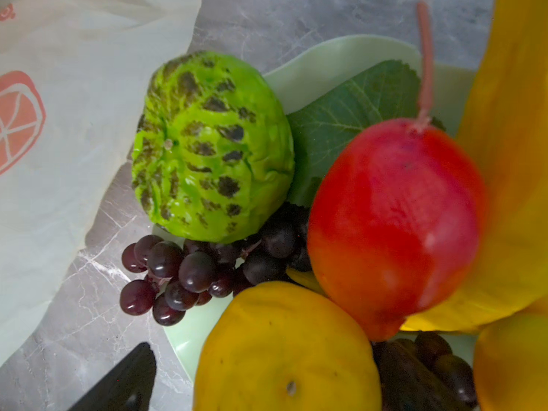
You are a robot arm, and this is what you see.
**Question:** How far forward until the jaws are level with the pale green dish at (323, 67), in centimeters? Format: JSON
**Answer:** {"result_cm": 7.6}

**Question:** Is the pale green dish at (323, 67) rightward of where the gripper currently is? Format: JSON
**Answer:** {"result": true}

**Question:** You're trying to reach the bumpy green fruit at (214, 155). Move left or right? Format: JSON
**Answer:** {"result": "left"}

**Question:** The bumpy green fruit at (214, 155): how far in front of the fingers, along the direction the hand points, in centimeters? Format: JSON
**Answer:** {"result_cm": 2.0}

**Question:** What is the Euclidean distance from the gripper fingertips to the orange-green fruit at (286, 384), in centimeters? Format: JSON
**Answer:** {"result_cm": 2.2}

